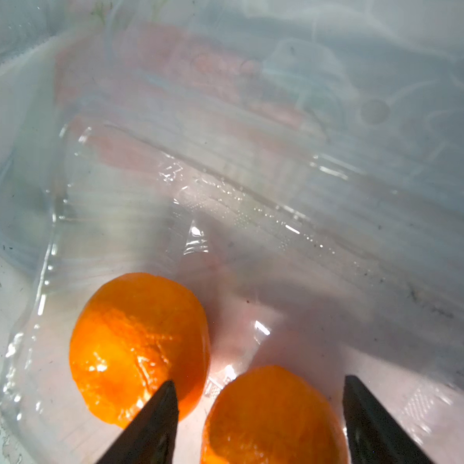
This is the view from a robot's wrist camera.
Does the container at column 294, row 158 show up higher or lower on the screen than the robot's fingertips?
higher
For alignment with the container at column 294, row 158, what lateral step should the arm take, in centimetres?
1.8 centimetres to the right
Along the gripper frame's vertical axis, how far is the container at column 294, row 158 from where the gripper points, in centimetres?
6.6 centimetres up
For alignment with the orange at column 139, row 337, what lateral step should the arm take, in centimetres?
4.5 centimetres to the left
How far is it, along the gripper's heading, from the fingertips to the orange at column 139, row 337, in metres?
~0.013 metres
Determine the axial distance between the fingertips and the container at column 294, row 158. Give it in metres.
~0.056 metres
